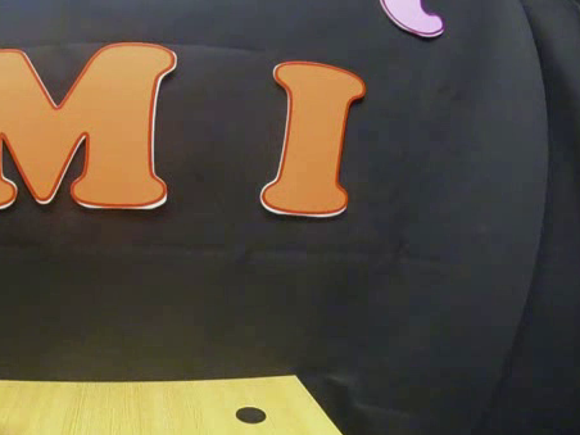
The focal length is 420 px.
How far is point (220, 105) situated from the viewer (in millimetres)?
656

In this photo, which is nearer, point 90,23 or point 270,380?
point 90,23

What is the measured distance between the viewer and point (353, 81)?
720 mm

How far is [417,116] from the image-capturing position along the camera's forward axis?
2.528 ft

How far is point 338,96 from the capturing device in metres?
0.716

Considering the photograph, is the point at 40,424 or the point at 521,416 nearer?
the point at 40,424

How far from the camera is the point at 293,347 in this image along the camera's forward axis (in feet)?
2.570

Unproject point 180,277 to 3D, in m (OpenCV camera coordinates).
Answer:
(-0.189, 0.117, 0.685)

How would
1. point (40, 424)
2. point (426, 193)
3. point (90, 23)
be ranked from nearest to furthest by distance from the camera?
point (40, 424), point (90, 23), point (426, 193)

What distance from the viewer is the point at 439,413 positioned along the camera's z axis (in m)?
0.817

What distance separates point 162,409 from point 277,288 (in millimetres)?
326

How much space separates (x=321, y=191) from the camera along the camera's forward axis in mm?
738

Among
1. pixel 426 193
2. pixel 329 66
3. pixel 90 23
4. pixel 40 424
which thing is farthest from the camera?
pixel 426 193

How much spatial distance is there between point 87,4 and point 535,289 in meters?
1.016

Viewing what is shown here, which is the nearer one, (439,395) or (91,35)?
(91,35)

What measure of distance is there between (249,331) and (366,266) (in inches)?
10.61

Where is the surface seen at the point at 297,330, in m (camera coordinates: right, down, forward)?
(0.019, 0.247, 0.778)

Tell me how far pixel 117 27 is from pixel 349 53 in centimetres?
40.0

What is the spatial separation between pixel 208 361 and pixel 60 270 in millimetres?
344

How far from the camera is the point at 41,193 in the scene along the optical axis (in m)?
0.581

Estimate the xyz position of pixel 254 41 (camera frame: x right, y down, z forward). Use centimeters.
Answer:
(-3.9, -34.8, 65.5)

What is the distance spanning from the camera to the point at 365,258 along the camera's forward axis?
0.790 meters

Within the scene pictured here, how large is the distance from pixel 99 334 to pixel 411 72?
2.714 feet
